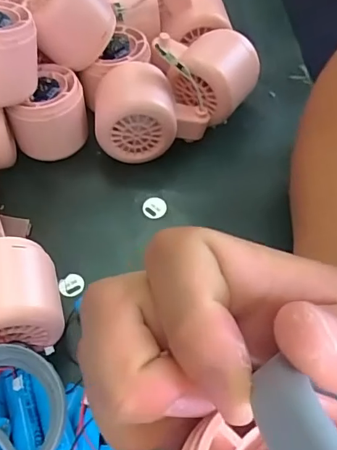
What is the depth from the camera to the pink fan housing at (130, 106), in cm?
34.0
